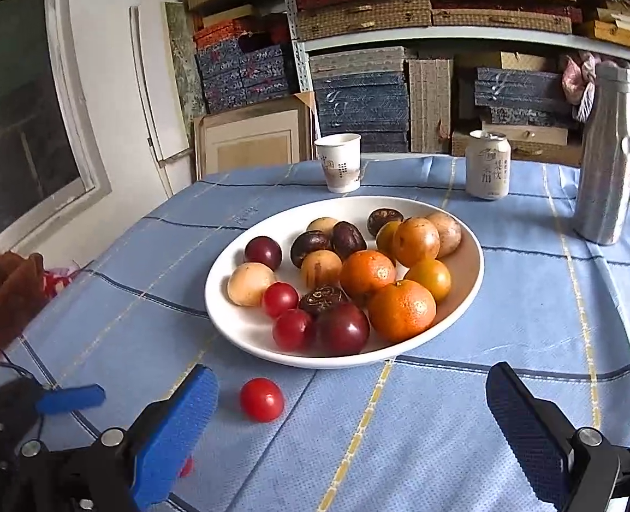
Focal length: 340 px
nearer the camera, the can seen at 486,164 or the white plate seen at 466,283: the white plate
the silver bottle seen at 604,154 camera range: 0.252 meters
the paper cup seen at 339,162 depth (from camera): 0.499 meters
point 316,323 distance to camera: 0.231 meters
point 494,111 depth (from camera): 1.036 meters
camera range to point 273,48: 1.327 meters
